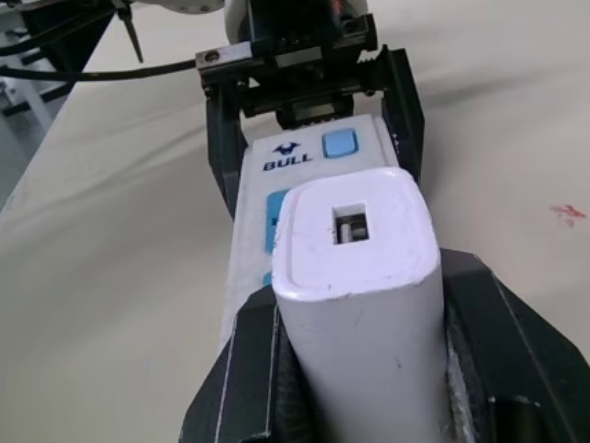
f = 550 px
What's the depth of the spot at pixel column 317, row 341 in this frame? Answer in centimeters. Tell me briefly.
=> It's about 7 cm away.
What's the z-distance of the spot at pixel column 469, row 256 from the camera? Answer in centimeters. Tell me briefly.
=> 9 cm or so.
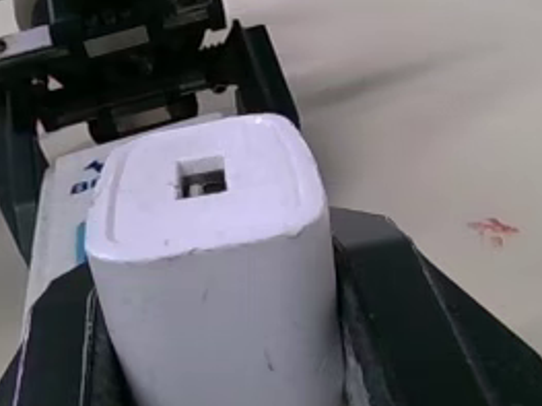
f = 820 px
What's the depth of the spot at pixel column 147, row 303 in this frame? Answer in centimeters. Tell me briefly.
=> It's about 7 cm away.
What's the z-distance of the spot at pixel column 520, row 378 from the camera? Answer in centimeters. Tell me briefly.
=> 7 cm or so.
